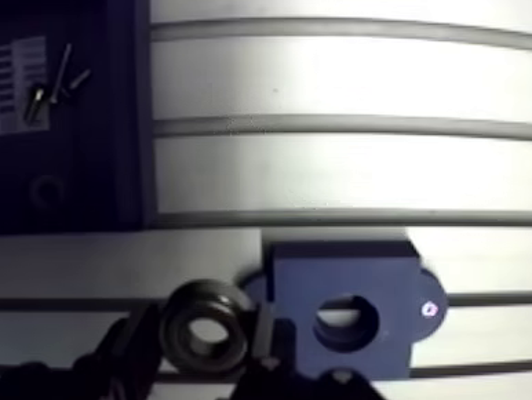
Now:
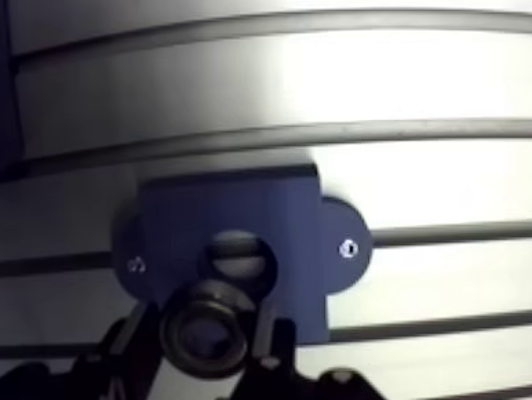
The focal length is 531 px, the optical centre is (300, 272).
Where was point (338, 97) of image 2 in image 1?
[433, 189]
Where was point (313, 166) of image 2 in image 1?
[409, 242]
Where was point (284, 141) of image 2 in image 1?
[386, 219]
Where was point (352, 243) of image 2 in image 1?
[431, 304]
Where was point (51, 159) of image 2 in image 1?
[179, 214]
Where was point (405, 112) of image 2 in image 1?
[482, 204]
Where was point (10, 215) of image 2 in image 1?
[135, 260]
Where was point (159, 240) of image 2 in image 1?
[286, 298]
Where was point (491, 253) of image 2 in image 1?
[531, 313]
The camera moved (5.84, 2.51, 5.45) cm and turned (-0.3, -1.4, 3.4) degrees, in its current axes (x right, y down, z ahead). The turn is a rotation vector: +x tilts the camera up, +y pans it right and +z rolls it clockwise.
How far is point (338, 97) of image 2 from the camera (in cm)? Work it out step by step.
Match in image 1: (433, 189)
Lens distortion: too large to triangulate
Depth ≈ 21.7 cm
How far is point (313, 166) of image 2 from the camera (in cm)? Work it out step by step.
Match in image 1: (409, 242)
Lens distortion: small
Corrected for the turn = (409, 242) rotated by (0.3, 1.4, -3.4) degrees = (421, 232)
Shift in x = 421 − 313 = 108 px
Pixels from centre = 421 − 300 = 121 px
Depth = (focal length × move right − pixels from centre × move ahead) ÷ shift = (531 × 5.84 − 121 × 5.45) ÷ 108 = (3101.04 − 659.45) ÷ 108 = 2441.59 ÷ 108 = 22.6 cm
